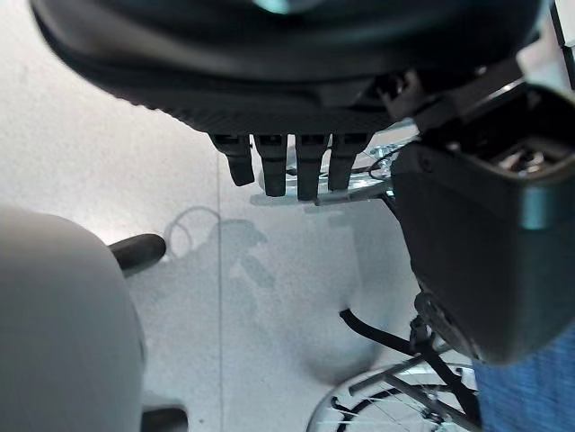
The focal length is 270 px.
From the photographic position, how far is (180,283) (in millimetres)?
588

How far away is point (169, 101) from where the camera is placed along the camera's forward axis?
6.1cm

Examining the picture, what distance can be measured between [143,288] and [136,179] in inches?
8.85

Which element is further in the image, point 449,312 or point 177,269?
point 177,269

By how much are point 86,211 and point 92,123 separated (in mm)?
169

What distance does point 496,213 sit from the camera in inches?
1.92

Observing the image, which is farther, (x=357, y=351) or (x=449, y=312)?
(x=357, y=351)

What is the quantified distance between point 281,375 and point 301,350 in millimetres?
73

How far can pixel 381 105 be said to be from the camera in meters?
0.064

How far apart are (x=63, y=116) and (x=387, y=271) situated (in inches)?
30.54

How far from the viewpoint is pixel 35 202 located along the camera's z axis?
51.4 cm

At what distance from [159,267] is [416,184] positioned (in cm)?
61.6

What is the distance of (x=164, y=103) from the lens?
0.062 meters

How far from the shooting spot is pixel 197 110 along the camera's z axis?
0.067 m

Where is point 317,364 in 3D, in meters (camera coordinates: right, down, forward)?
(0.042, 0.341, 0.673)

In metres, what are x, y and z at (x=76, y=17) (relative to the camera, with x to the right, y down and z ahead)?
(-0.037, -0.034, 0.044)

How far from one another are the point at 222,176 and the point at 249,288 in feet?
0.843

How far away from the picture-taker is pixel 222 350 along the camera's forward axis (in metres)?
0.615

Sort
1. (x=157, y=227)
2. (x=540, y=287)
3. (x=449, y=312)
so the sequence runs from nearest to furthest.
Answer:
(x=540, y=287), (x=449, y=312), (x=157, y=227)

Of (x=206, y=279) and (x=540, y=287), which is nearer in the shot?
(x=540, y=287)

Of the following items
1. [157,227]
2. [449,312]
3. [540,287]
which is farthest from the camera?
[157,227]

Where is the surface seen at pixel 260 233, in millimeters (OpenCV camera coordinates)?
(-91, 17, 626)

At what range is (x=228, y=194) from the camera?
0.601 meters
